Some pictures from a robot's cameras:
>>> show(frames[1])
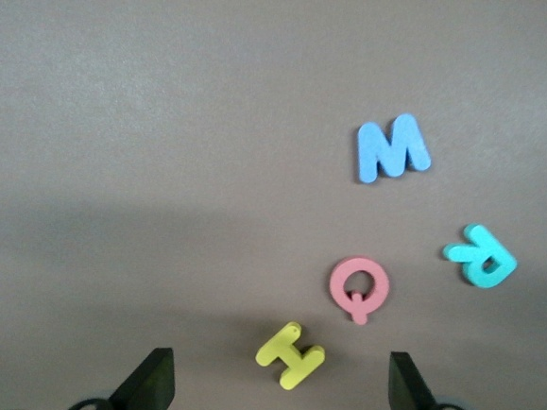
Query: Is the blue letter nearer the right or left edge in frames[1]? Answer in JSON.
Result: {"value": "right"}
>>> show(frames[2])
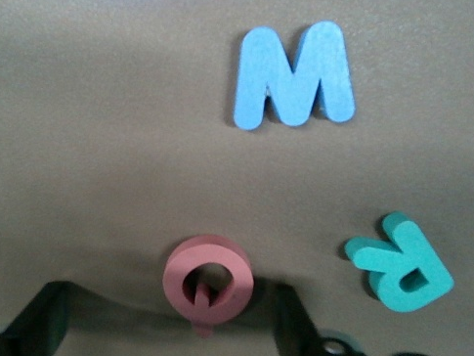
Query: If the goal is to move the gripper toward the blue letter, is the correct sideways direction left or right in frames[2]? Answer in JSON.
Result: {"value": "right"}
